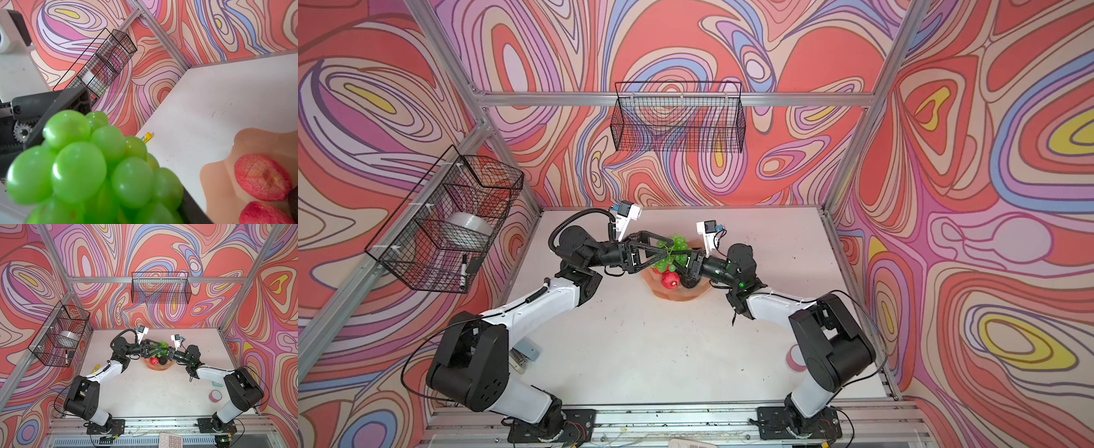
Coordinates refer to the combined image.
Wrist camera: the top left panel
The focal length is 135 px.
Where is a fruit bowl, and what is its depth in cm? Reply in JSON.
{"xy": [257, 141], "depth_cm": 22.1}
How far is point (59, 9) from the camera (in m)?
0.585
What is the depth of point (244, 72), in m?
0.408
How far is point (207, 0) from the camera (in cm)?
43.2
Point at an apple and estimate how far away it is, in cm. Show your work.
Location: (262, 177)
Edge pixels: (250, 195), (273, 160)
Apparent size = sqrt((273 - 250)**2 + (195 - 160)**2) = 42 px
Real size ~ 5.4 cm
Distance from the camera = focal length * real size / apparent size = 135 * 5.4 / 42 = 17.4 cm
